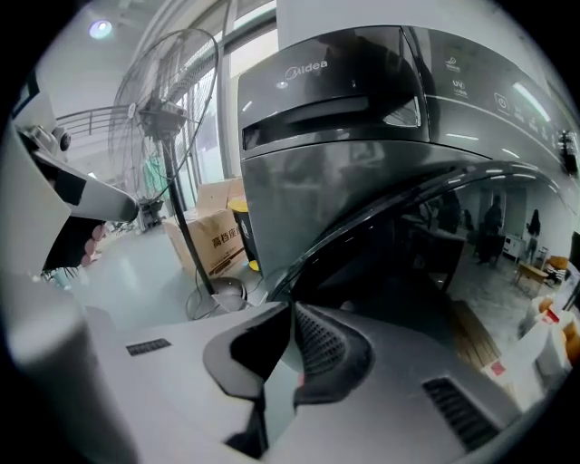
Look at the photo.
Find the distance between the surface at (216, 304) and the camera. Measure in m.
0.752 m
Between the surface at (235, 254) and the surface at (217, 278), which is at greater depth?
the surface at (235, 254)
Work out how far the surface at (258, 251) is from the camera's viewpoint. Measure in m.
0.226 m
The surface at (239, 129): less than 0.07 m from camera? Write 1 for yes and 0 for no.
0
